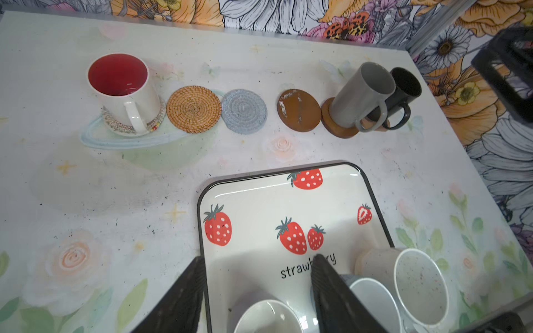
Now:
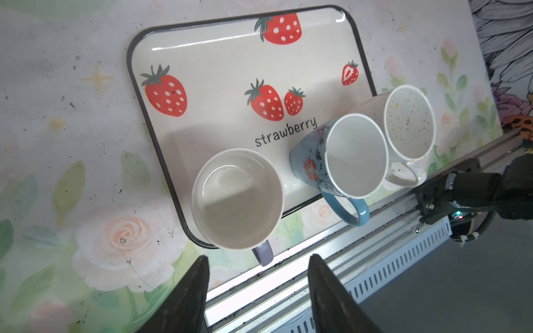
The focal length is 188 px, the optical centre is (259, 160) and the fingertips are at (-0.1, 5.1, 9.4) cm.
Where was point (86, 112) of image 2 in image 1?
[160, 238]
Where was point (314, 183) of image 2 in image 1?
out of view
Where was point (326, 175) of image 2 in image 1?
out of view
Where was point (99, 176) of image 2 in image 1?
[155, 294]
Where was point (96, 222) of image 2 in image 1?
out of view
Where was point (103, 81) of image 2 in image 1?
[177, 214]
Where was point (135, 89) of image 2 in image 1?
[197, 222]
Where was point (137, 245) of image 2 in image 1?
out of view
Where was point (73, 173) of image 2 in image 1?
[138, 289]
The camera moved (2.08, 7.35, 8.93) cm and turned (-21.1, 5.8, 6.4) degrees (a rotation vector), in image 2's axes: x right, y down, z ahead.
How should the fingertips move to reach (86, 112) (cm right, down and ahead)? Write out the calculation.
In image 1: (160, 238)
Lens distortion: small, but non-square pixels can throw off triangulation
Estimated depth ≈ 21.6 cm
Right of the camera ≈ -20.0 cm
Down from the camera ≈ -5.2 cm
From the fingertips = (right, down, depth) − fingertips = (-20.0, -5.2, 21.6) − (-0.1, 5.1, 9.4) = (-19.9, -10.3, 12.2) cm
Would closing now pinch that exact spot? no
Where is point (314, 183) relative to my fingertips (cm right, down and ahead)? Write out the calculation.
In image 1: out of view, so can't triangulate
Estimated depth ≈ 21.9 cm
Right of the camera ≈ 6.3 cm
Down from the camera ≈ 2.5 cm
From the fingertips = (right, down, depth) − fingertips = (6.3, 2.5, 21.9) − (-0.1, 5.1, 9.4) = (6.4, -2.6, 12.5) cm
Would closing now pinch that exact spot? no
